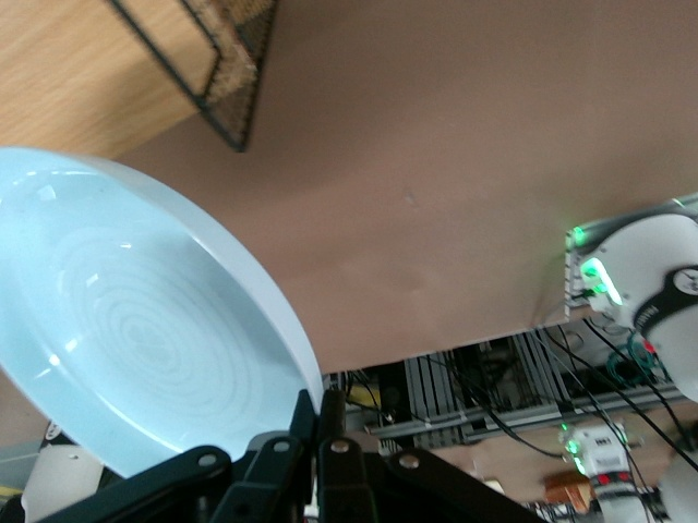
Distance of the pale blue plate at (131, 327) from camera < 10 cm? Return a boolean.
False
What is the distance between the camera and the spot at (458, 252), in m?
0.63 m
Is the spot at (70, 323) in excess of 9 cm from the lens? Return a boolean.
True
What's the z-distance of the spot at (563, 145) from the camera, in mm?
498 mm
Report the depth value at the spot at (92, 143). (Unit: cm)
29 cm
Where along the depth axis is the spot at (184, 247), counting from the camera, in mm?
151 mm
